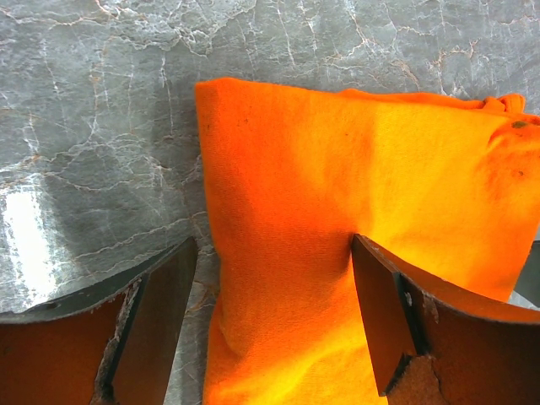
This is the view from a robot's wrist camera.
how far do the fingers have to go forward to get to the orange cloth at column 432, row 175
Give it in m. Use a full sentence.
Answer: The forward distance from the fingertips along the approach axis to the orange cloth at column 432, row 175 is 0.038 meters.
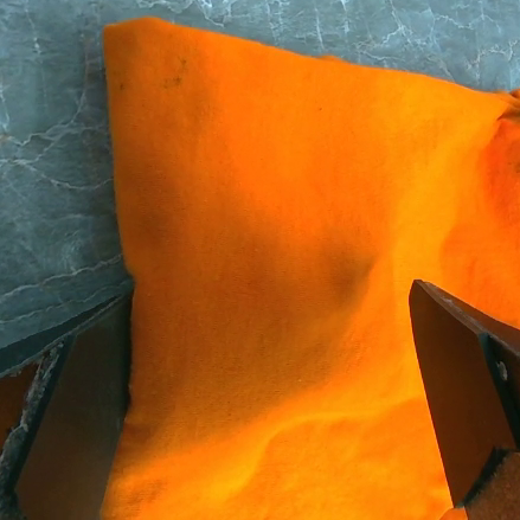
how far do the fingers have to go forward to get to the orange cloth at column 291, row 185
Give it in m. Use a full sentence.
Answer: The forward distance from the fingertips along the approach axis to the orange cloth at column 291, row 185 is 0.036 meters.
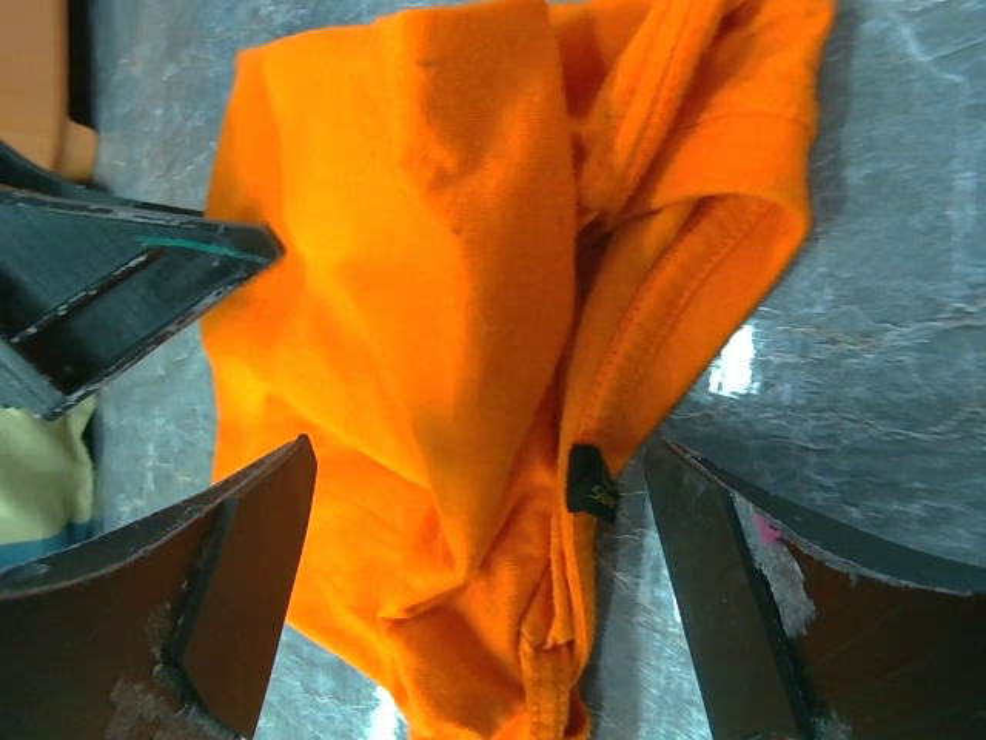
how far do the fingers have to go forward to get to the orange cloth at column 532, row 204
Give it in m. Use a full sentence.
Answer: The forward distance from the fingertips along the approach axis to the orange cloth at column 532, row 204 is 0.033 meters.
